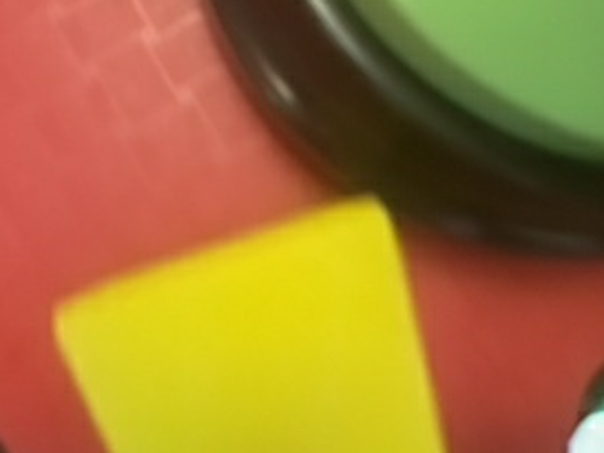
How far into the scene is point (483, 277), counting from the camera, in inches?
3.5
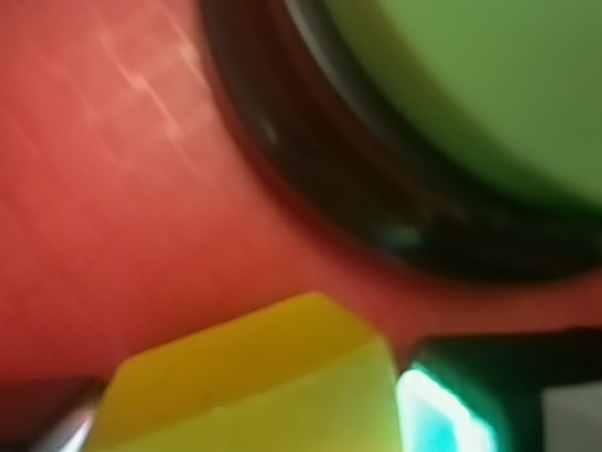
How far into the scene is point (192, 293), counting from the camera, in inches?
2.5
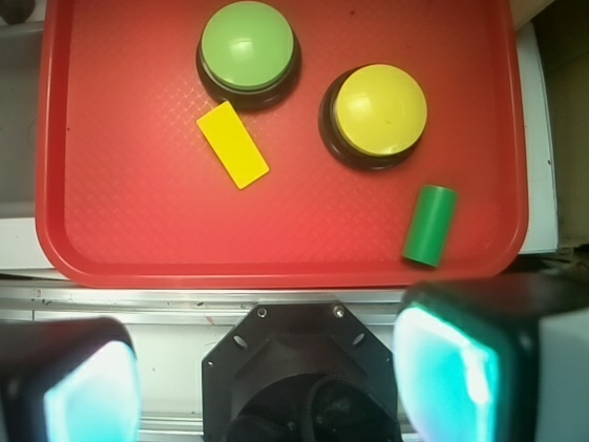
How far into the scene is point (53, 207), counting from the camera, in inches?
10.3
